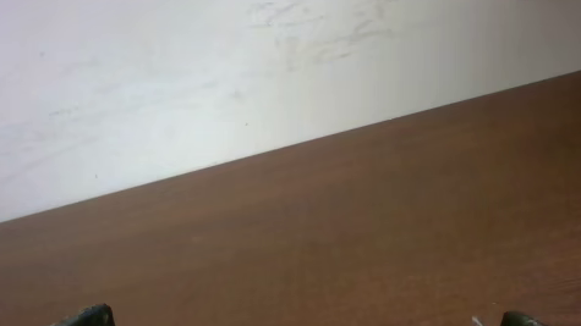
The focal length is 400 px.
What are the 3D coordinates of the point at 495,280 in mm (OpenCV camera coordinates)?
(157, 90, 291)

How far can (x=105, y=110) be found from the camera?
1.994 feet

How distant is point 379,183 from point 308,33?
244 millimetres

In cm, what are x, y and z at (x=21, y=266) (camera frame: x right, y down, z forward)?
(-35.0, 13.6, 52.5)

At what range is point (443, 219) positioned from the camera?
1.216 ft

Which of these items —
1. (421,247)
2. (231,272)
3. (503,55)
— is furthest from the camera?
(503,55)

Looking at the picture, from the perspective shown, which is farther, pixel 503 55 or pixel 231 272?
pixel 503 55

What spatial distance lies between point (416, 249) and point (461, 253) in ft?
0.125

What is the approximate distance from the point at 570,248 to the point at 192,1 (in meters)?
0.513

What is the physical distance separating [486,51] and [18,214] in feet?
2.593

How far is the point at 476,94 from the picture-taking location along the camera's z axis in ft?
1.964

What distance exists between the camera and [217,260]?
41.5 cm

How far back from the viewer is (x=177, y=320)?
353 mm

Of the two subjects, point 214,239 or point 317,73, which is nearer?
point 214,239

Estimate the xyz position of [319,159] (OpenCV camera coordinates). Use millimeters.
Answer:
(42, -5, 558)

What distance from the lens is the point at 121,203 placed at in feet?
2.025

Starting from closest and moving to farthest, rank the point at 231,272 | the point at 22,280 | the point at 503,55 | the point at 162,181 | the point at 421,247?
1. the point at 421,247
2. the point at 231,272
3. the point at 22,280
4. the point at 503,55
5. the point at 162,181

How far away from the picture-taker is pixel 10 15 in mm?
552

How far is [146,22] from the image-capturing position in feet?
1.822

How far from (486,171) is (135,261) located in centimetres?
40.5

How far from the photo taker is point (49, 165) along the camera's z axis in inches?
25.40

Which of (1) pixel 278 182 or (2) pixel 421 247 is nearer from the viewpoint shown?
(2) pixel 421 247

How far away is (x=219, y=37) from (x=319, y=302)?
1.298ft
